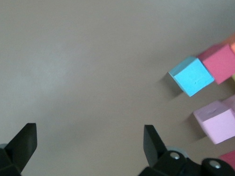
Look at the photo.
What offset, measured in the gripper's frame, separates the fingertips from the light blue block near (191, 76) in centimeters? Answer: right 19.9, then up 1.9, then forward 22.3
